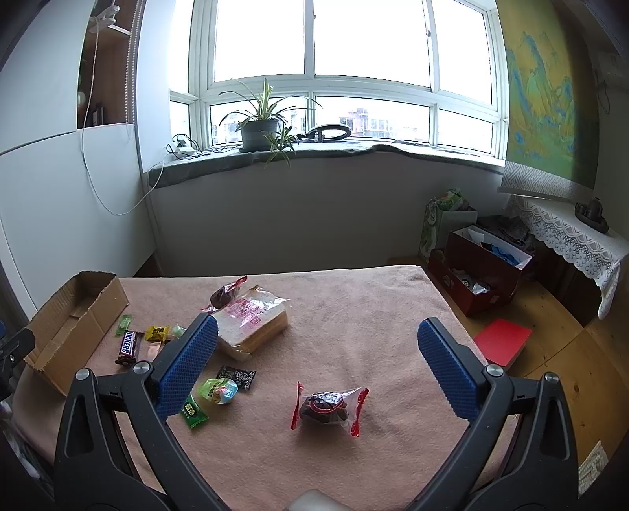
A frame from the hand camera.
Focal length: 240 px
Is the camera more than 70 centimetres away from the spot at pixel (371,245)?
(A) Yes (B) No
A
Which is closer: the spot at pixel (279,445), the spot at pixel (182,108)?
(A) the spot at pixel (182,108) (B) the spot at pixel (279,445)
B
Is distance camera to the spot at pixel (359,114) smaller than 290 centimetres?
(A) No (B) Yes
B
